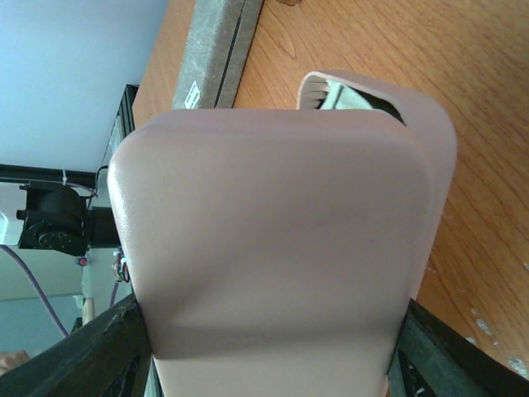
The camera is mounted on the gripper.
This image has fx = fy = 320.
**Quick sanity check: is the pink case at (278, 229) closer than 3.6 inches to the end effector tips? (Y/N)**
Y.

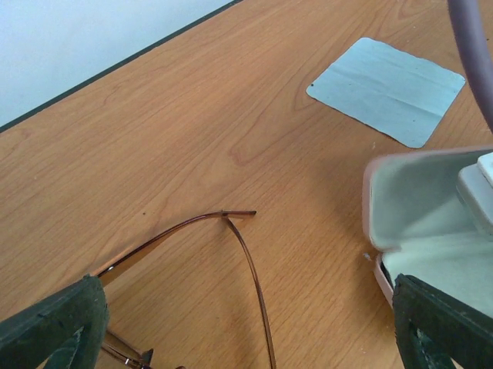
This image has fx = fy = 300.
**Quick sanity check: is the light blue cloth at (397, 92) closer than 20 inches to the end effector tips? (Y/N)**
Y.

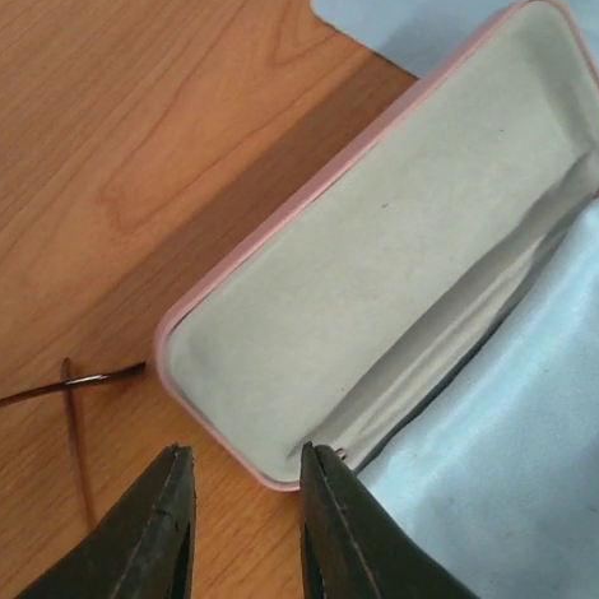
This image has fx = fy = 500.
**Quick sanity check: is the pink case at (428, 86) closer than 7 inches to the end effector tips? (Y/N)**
Y.

